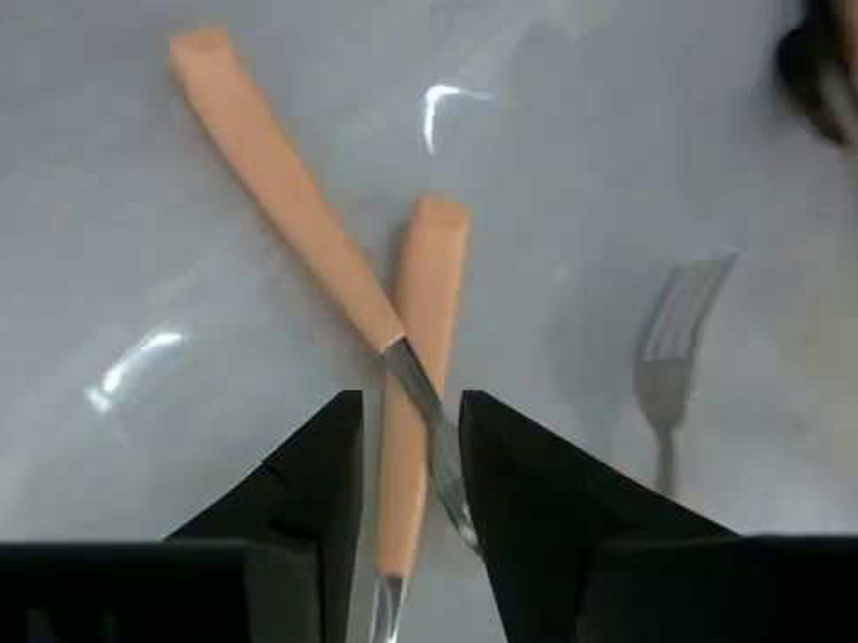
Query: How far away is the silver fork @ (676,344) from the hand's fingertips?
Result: I'd put it at 5.7 inches.
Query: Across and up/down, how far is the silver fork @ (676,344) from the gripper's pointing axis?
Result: The gripper should go 3.9 inches right and 1.0 inches down.
